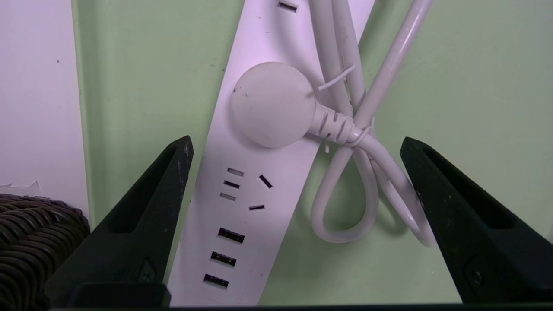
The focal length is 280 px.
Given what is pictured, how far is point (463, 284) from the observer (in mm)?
82

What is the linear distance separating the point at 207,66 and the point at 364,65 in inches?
3.19

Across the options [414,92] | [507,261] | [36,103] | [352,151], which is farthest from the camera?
[36,103]

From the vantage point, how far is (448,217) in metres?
0.088

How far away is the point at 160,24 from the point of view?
14.3 cm

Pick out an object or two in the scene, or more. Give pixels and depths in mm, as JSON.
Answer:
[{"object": "power strip", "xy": [255, 195], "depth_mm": 131}]

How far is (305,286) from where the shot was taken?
0.569ft

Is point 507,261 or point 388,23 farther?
point 388,23

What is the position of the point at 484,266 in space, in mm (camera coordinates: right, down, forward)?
(56, 29, 73)

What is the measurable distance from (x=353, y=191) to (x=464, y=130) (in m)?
0.065

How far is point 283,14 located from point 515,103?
124mm

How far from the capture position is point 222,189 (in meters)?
0.132

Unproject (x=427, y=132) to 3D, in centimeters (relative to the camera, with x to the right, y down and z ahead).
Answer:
(8.0, -1.3, 14.6)

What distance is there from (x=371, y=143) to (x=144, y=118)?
12.2 cm

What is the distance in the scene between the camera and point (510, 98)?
13.8 centimetres

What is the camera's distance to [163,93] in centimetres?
15.2

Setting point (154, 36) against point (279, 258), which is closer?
point (154, 36)

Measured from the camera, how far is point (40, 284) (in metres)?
0.119
